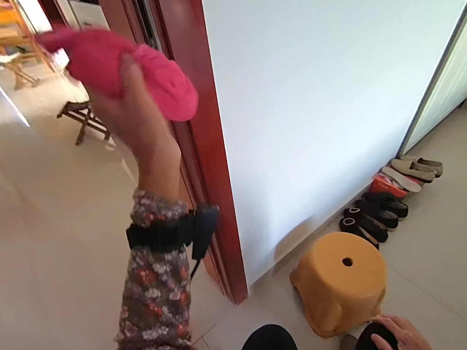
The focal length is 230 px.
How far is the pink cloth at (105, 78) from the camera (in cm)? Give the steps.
Edge pixels: (34, 35), (198, 99)
True span across the view ≈ 18.4 cm
Apparent span = √((198 - 34)² + (99 - 35)²) = 176 px
Depth = focal length × true span / apparent span = 230 × 18.4 / 176 = 24.0 cm
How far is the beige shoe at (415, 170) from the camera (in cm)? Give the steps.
Edge pixels: (390, 161), (436, 178)
True span across the view ≈ 28.3 cm
Apparent span = √((436 - 390)² + (178 - 161)²) = 49 px
Depth = focal length × true span / apparent span = 230 × 28.3 / 49 = 132.8 cm
